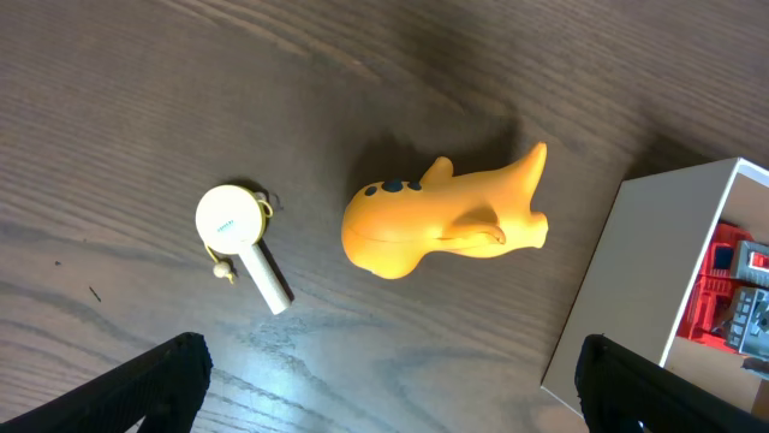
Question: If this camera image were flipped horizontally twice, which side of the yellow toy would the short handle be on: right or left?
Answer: Left

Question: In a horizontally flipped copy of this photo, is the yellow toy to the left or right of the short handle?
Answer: Left

